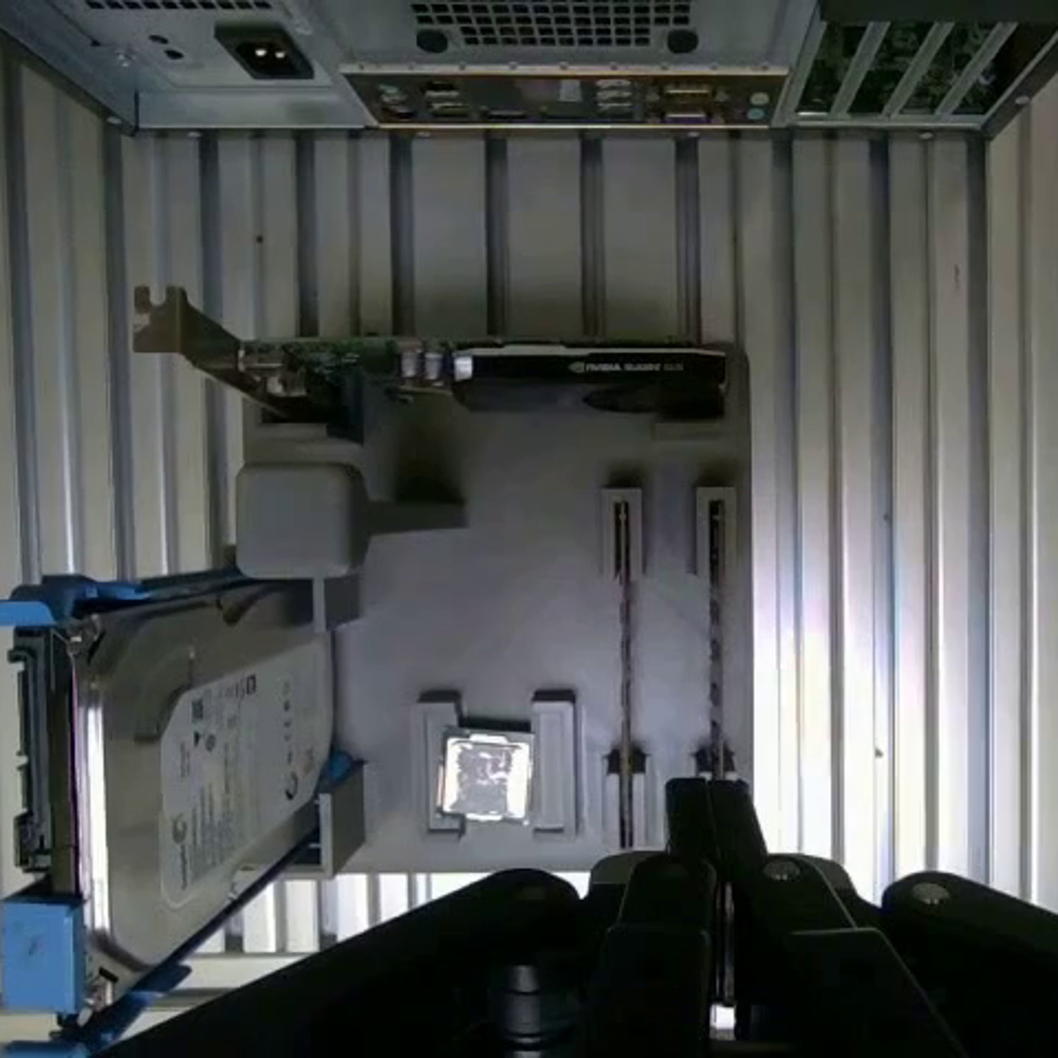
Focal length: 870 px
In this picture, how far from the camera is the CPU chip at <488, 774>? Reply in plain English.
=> It's 34.6 centimetres away.
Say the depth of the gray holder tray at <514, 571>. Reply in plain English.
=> 35.3 centimetres or so.
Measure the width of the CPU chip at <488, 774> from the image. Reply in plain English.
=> Around 3.7 centimetres across.
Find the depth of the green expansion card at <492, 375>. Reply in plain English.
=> The camera is 27.6 centimetres from the green expansion card at <492, 375>.
